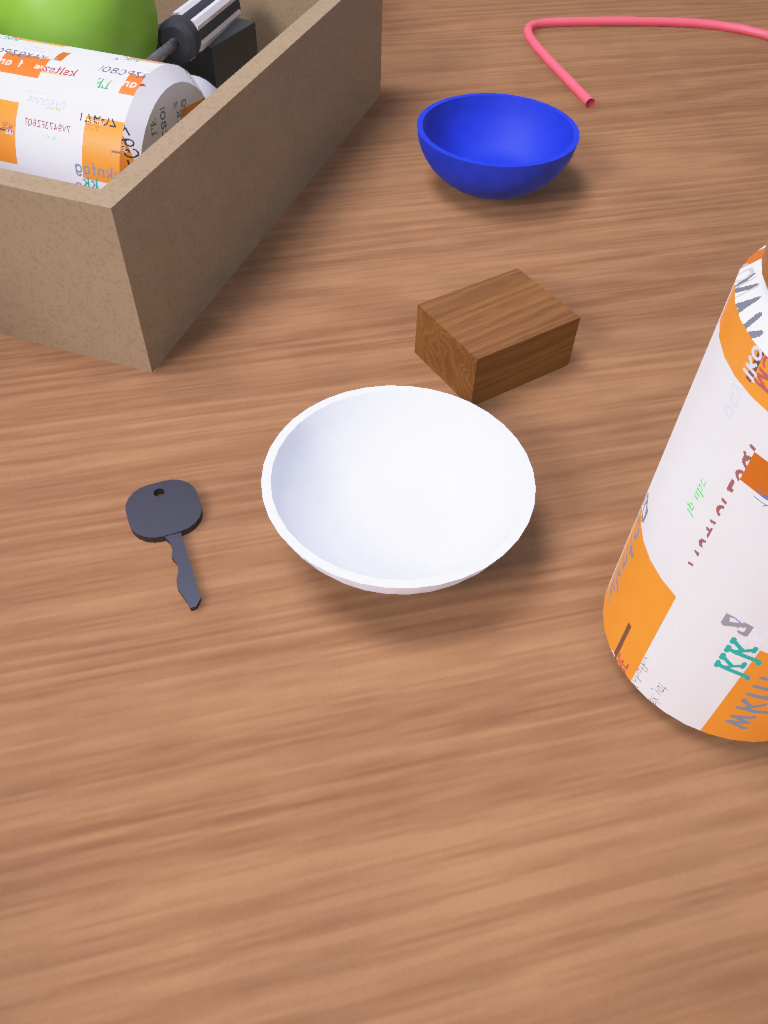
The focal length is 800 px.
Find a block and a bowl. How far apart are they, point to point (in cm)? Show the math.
Block: pixel (495, 335), depth ≈ 32.3 cm
Bowl: pixel (398, 488), depth ≈ 29.7 cm
Difference across the image ≈ 7.4 cm
Depth difference = 32.3 - 29.7 = 2.6 cm
Straight-line distance = sqrt(difference across the image^2 + depth difference^2) = sqrt(7.4^2 + 2.6^2) = 7.8 cm
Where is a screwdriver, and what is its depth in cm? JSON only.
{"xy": [193, 28], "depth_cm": 43.2}
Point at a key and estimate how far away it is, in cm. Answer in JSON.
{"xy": [169, 525], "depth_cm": 28.4}
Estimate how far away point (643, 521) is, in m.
0.224
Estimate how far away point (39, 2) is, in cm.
38.0
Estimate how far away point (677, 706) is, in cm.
23.3
